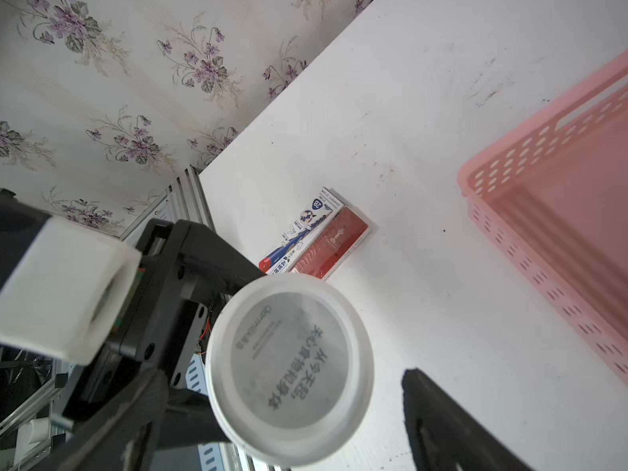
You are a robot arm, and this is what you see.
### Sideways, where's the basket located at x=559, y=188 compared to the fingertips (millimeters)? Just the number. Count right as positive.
287

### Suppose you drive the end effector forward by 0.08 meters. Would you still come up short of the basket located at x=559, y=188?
Yes

